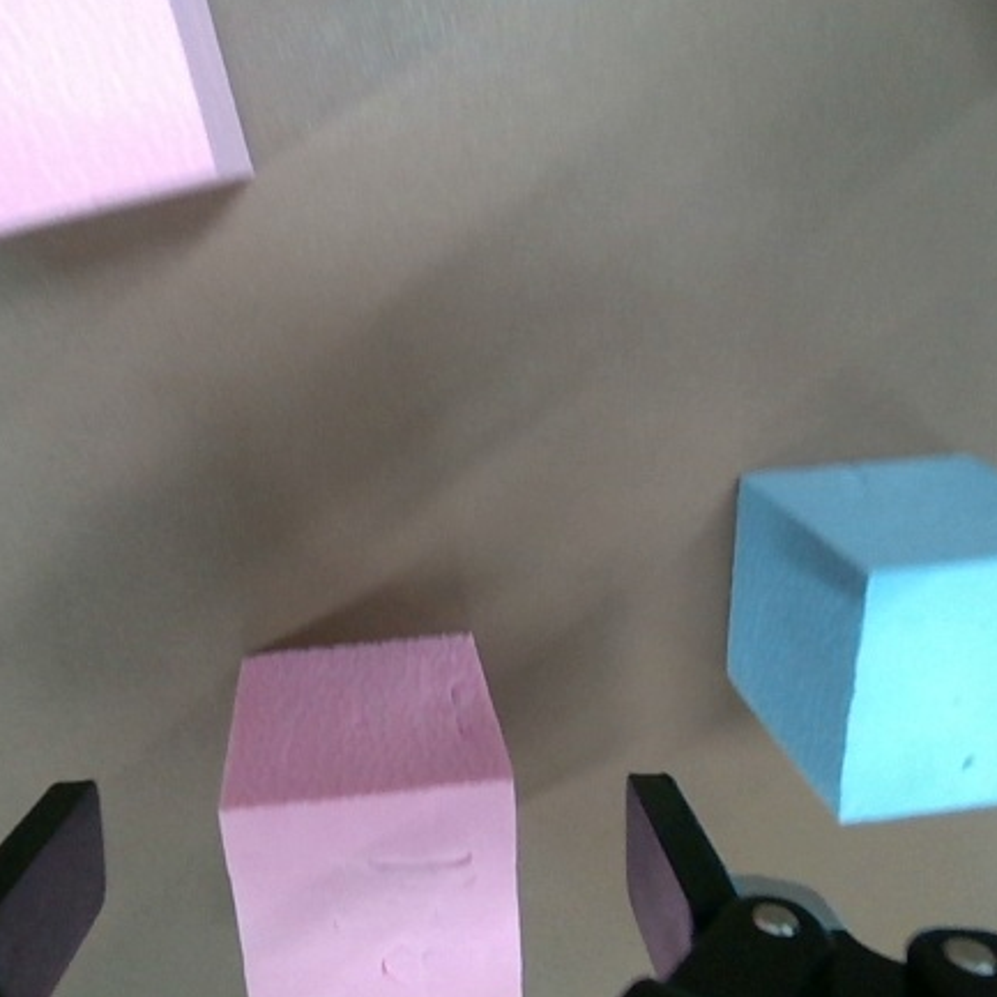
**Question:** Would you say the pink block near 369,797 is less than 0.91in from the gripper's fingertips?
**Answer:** Yes

